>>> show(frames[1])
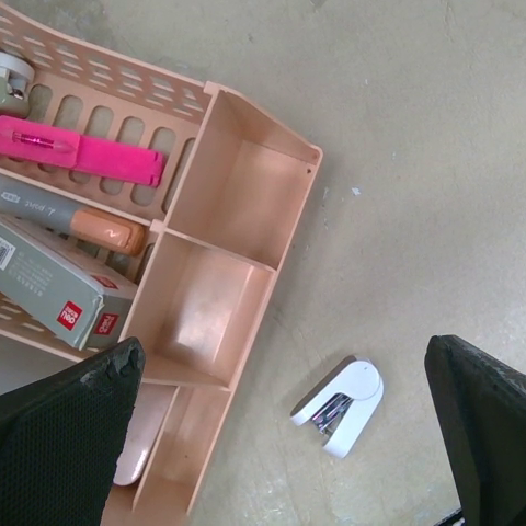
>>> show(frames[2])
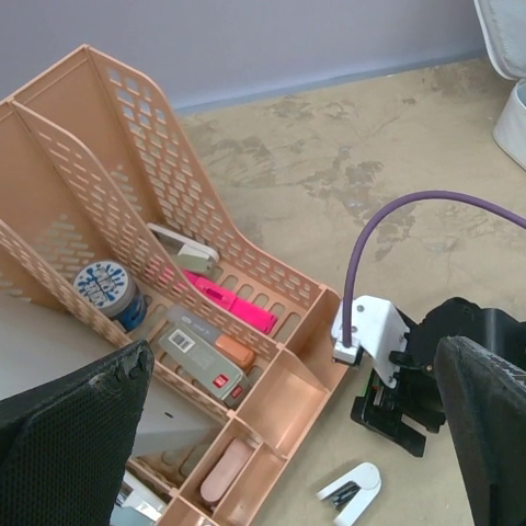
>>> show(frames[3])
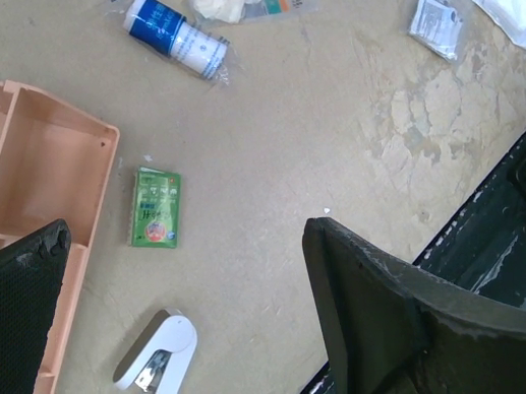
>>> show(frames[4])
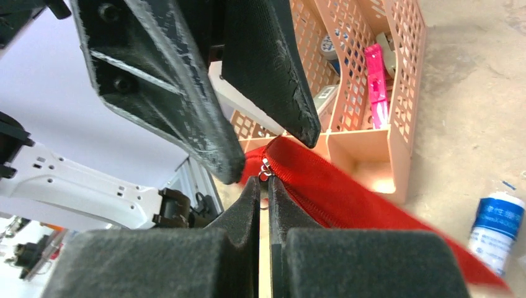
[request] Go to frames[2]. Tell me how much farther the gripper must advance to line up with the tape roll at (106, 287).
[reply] 0.243 m.
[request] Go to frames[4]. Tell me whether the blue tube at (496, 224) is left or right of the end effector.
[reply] Right.
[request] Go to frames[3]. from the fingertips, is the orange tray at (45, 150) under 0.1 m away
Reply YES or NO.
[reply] NO.
